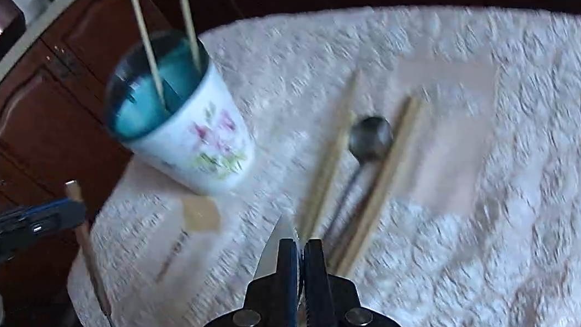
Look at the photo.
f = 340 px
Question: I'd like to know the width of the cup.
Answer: 10.4 centimetres

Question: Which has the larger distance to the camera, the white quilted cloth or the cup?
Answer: The cup

